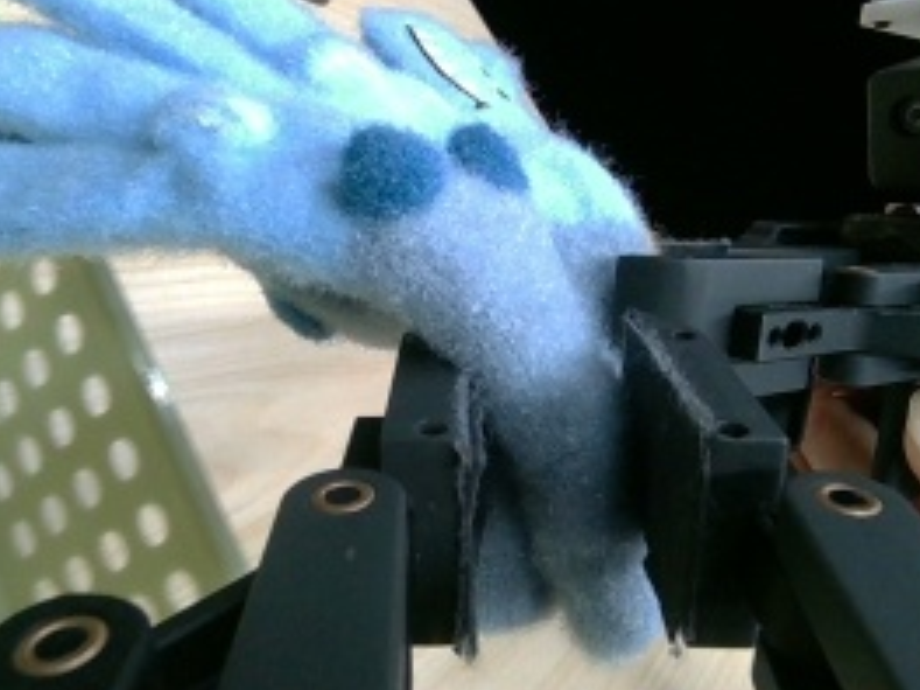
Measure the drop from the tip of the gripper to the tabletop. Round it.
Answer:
16 centimeters
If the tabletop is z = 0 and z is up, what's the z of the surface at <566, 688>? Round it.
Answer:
0 centimeters
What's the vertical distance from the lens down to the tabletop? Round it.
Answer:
22 centimeters
